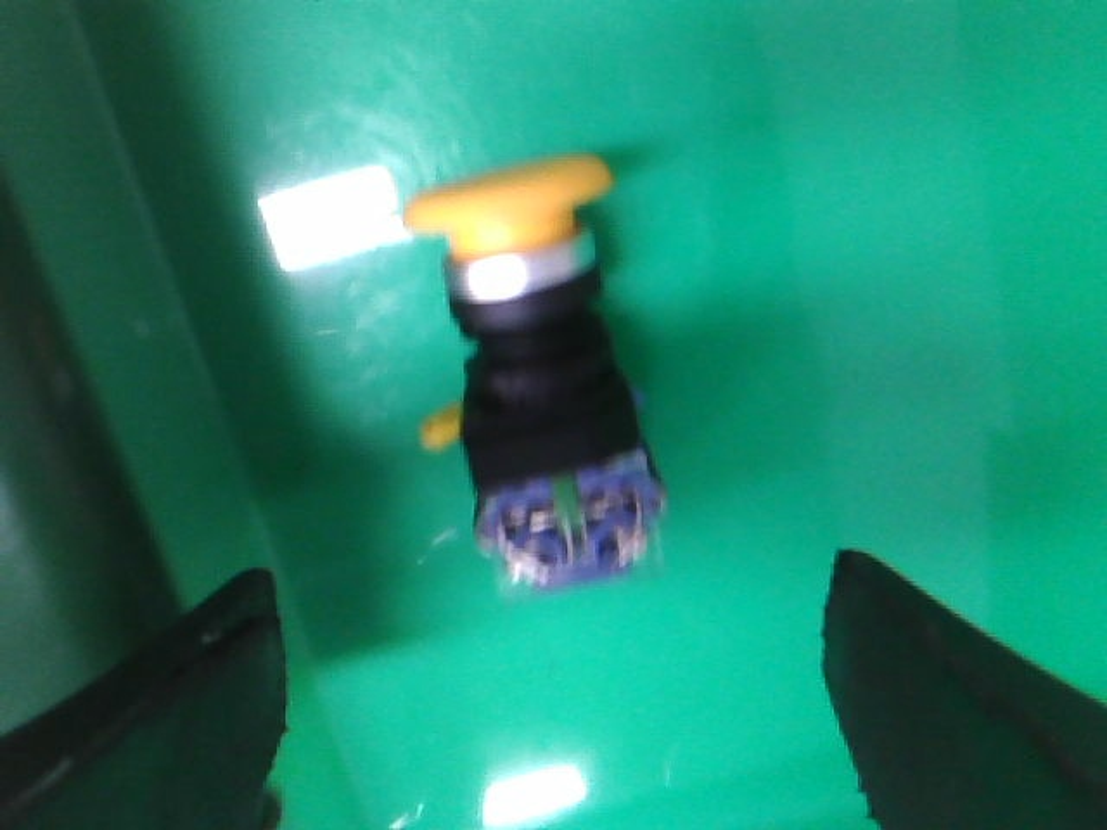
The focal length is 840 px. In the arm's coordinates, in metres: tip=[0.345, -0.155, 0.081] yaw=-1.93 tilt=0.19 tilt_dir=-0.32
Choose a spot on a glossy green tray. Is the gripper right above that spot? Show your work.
Glossy green tray: pixel (851, 223)
Where the gripper would land: (563, 523)
Offset right in the picture ~ 0.063 m
Offset up in the picture ~ 0.055 m
Picture right, in the arm's axes = (cos(yaw), sin(yaw)) = (cos(-1.93), sin(-1.93)) = (-0.352, -0.936)
Picture up, in the arm's axes = (-sin(yaw), cos(yaw)) = (0.936, -0.352)
Move = offset right * picture right + offset up * picture up = 0.063 * (-0.352, -0.936) + 0.055 * (0.936, -0.352) = (0.029, -0.078) m
Target = tip + move = (0.345, -0.155) + (0.029, -0.078) = (0.374, -0.233) m
Length of the move = sqrt(0.029**2 + (-0.078)**2) = 0.083 m
Lined up (within 0.02 m)? 0.083 >= 0.02, so no
